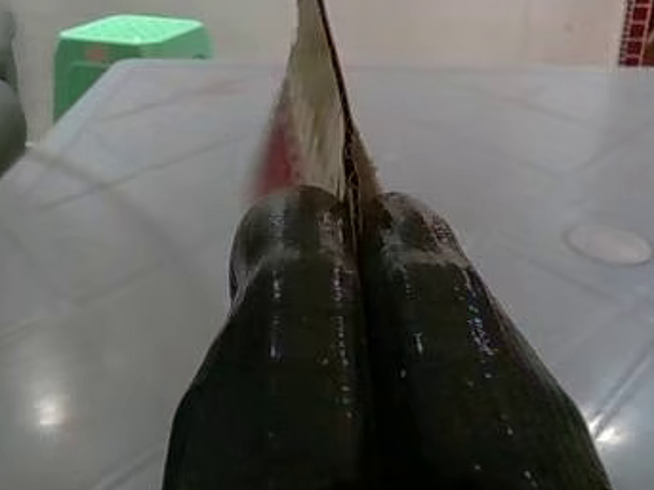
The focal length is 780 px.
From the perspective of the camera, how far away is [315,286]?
0.072 metres

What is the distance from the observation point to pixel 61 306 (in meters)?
0.369

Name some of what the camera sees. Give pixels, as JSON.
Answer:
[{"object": "wrapper", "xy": [321, 98]}]

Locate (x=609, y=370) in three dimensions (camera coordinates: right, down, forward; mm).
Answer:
(116, 51, 334)

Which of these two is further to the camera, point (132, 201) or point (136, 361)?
point (132, 201)

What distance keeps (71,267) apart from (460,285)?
1.175 feet

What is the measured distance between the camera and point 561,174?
1.756 ft

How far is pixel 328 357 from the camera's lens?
6.5cm

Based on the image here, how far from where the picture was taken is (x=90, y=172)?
516 mm

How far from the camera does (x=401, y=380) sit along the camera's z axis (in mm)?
66

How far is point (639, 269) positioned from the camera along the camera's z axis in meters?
0.414

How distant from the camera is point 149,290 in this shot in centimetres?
38.4

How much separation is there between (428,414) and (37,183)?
18.89 inches

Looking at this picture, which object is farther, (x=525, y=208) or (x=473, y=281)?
(x=525, y=208)

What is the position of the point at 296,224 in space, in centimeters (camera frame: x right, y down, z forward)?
(-0.3, -0.2, 8.4)

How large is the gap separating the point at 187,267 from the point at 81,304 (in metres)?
0.059
